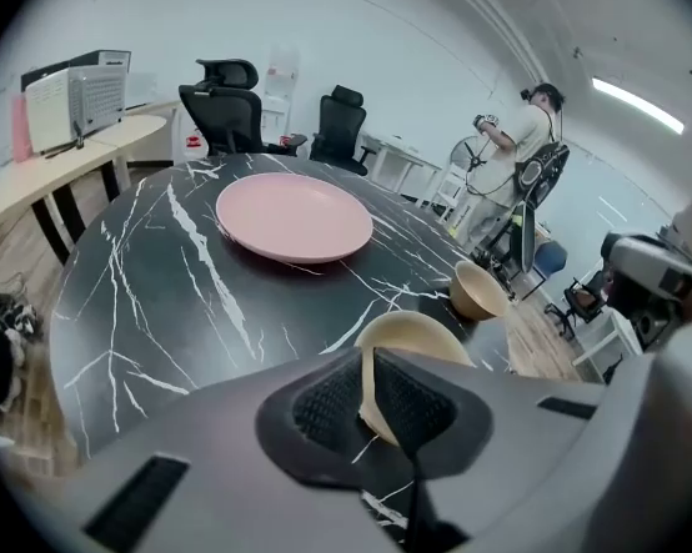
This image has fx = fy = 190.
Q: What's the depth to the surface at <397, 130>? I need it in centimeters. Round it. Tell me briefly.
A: Depth: 181 cm.
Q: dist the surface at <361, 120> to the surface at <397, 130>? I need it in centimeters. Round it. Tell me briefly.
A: About 53 cm, straight-line.
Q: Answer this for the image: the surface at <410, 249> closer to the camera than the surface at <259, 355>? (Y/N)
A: N
